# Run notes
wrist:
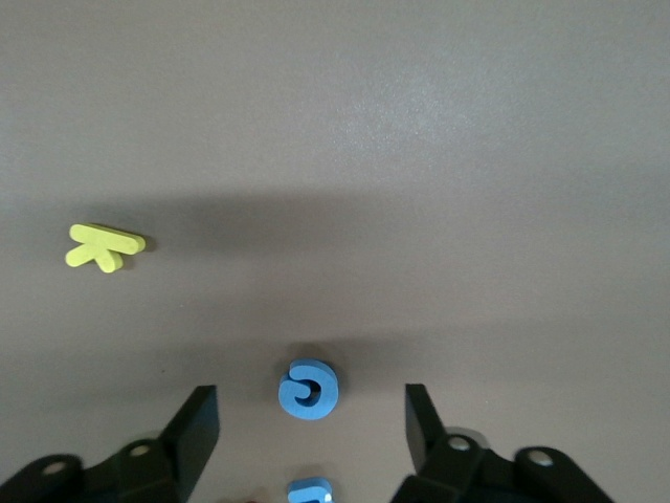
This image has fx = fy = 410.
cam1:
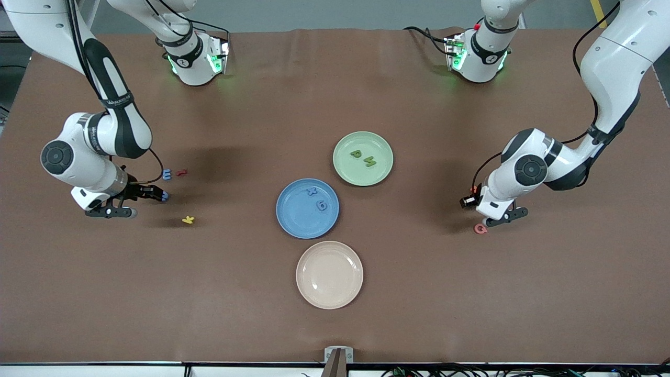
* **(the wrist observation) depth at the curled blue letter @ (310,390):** 21.3 centimeters
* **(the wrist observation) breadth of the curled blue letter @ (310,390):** 3.2 centimeters
